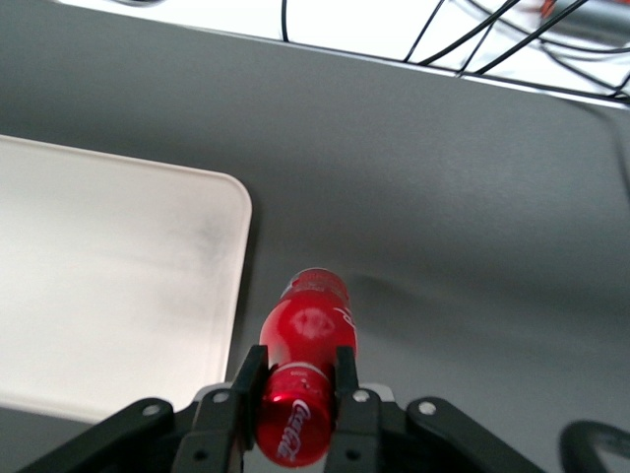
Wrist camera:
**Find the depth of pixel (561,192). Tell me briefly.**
It's 363 millimeters away.

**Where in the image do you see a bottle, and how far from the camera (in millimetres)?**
(302,379), 126 millimeters

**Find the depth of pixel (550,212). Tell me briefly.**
Depth: 365 millimeters.

